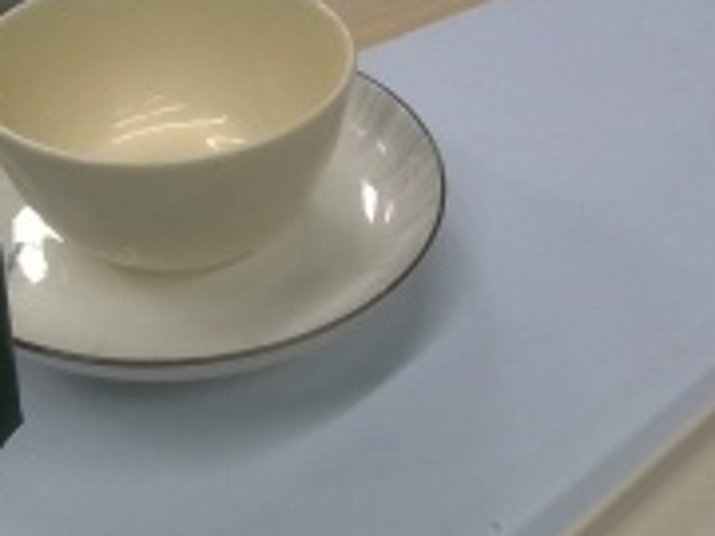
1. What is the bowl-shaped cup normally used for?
It is normally used for holding drinks or food.
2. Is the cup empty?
Yes, the cup is empty.
3. Can you see whether the point at (407, 363) or the cup @ (152, 113) is farther from the camera?
The cup @ (152, 113)
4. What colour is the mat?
Light blue.
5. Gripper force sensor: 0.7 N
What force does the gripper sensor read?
0.7 N.
